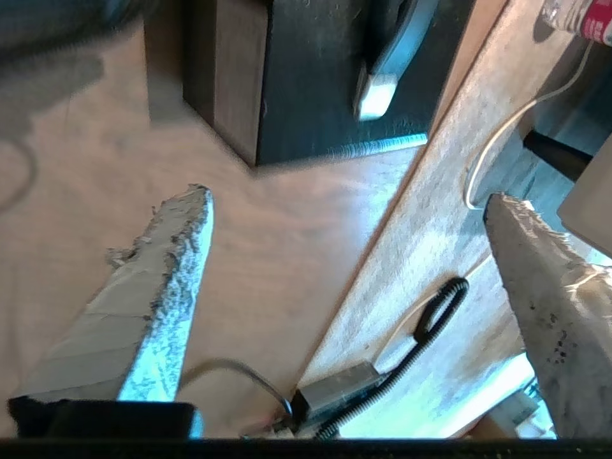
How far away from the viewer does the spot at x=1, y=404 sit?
Approx. 442 mm.

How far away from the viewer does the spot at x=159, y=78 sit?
Approx. 345 mm.

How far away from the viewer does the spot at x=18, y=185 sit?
Approx. 330 mm.

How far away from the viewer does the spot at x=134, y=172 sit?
Approx. 379 mm.

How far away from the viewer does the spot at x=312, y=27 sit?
Approx. 236 mm.

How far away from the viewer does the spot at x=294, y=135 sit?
Approx. 271 mm.

